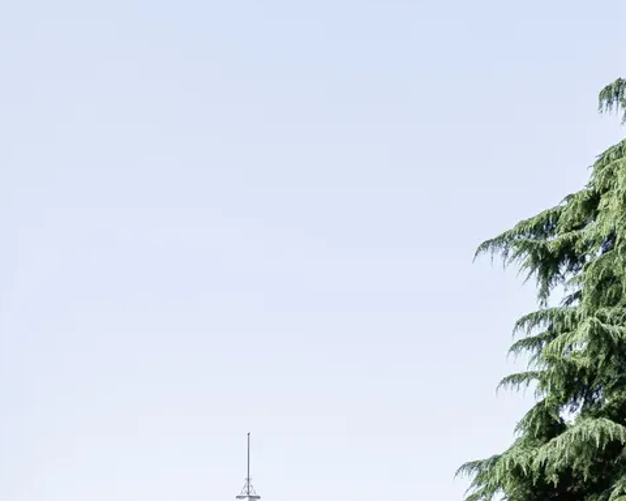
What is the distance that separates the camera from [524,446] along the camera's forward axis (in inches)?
574

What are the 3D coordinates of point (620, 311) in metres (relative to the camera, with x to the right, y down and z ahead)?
(2.85, 0.57, 14.46)

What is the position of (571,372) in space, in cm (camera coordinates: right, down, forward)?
(241, 114, 1443)

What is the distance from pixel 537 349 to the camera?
15.6 m

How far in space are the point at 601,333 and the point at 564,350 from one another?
1.57 ft

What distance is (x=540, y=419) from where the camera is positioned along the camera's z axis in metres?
14.7

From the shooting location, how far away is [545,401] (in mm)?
14676

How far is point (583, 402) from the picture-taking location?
48.7ft

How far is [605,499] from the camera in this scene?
46.2ft

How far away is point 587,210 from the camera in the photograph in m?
15.3

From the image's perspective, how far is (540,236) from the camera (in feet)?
53.2

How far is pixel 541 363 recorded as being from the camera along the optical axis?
1495 cm

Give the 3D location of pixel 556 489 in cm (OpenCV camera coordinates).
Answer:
(228, 224, 1444)
